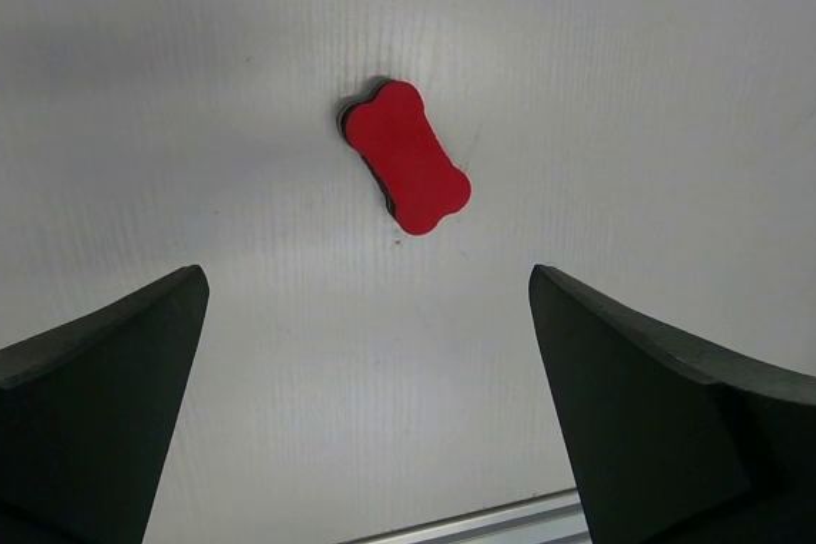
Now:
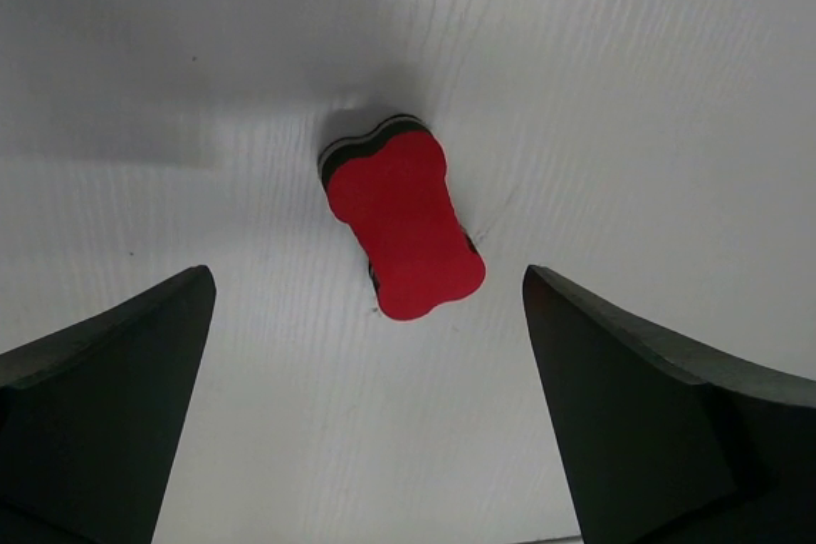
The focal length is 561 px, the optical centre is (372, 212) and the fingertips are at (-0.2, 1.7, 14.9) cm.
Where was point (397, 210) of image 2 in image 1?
[396, 141]
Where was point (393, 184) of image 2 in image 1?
[390, 121]
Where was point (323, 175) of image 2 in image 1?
[341, 129]
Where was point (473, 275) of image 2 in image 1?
[463, 190]
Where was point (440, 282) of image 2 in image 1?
[440, 199]
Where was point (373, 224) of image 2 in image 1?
[381, 154]
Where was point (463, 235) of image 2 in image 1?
[448, 157]
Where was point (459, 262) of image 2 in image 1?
[450, 180]
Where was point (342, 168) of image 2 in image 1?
[352, 114]
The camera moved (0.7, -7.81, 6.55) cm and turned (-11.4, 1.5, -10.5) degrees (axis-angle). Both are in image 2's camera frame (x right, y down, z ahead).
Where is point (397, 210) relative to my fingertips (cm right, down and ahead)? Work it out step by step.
In image 1: (396, 141)
Lens distortion: small
Corrected for the turn = (396, 141) rotated by (11.4, -1.5, 10.5) degrees = (406, 28)
Parallax in y = 28 - 210 = -182 px
Pixels from centre = 28 - 212 = -184 px
Depth = (focal length * move down - pixels from centre * move ahead) / parallax = (561 * (-7.81) - (-184) * 6.55) / (-182) = (-4381.41 - (-1205.2)) / (-182) = -3176.21 / (-182) = 17.5 cm
Right of the camera = (x - centre x) * depth / focal length = (397 - 372) * 17.5 / 561 = 0.8 cm
Down from the camera = (y - centre y) * depth / focal length = (210 - 212) * 17.5 / 561 = -0.1 cm
From the fingertips = (right, down, depth) - fingertips = (0.8, -0.1, 17.5) - (-0.2, 1.7, 14.9) = (1.0, -1.8, 2.6) cm
Is that point where the fingertips would close? no
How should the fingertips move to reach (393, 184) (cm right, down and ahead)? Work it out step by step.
In image 1: (390, 121)
Lens distortion: small
Corrected for the turn = (390, 121) rotated by (11.4, -1.5, 10.5) degrees = (404, 6)
Parallax in y = 6 - 184 = -178 px
Pixels from centre = 6 - 212 = -206 px
Depth = (focal length * move down - pixels from centre * move ahead) / parallax = (561 * (-7.81) - (-206) * 6.55) / (-178) = (-4381.41 - (-1349.3)) / (-178) = -3032.11 / (-178) = 17.0 cm
Right of the camera = (x - centre x) * depth / focal length = (393 - 372) * 17.0 / 561 = 0.6 cm
Down from the camera = (y - centre y) * depth / focal length = (184 - 212) * 17.0 / 561 = -0.8 cm
From the fingertips = (right, down, depth) - fingertips = (0.6, -0.8, 17.0) - (-0.2, 1.7, 14.9) = (0.8, -2.5, 2.1) cm
Is that point where the fingertips would close? no
